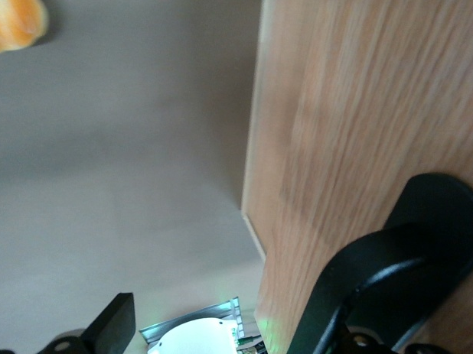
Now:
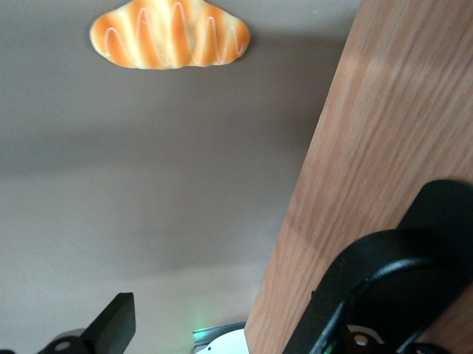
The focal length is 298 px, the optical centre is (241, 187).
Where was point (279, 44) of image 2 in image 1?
[98, 14]
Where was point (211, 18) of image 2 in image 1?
out of view
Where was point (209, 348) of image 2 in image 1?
[160, 343]
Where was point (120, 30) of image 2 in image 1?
out of view
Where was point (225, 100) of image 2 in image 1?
[58, 93]
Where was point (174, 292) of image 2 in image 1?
[99, 299]
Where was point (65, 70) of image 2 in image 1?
out of view
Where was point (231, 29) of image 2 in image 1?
out of view
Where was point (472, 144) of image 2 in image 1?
moved
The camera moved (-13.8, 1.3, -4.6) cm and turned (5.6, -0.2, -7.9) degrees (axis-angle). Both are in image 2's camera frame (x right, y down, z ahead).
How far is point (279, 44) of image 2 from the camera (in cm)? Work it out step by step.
Match in image 1: (98, 14)
Lens distortion: small
Without the rotation = (98, 14) rotated by (-5.6, 0.2, 7.9) degrees = (129, 35)
Parallax in x = 129 - 279 = -150 px
Pixels from centre = 129 - 241 = -112 px
Depth = (focal length * move right - pixels from centre * move ahead) / parallax = (298 * (-13.8) - (-112) * (-4.6)) / (-150) = (-4112.4 - 515.2) / (-150) = -4627.6 / (-150) = 30.9 cm
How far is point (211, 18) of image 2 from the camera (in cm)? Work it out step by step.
Match in image 1: out of view, so can't triangulate
Estimated depth: about 25.3 cm
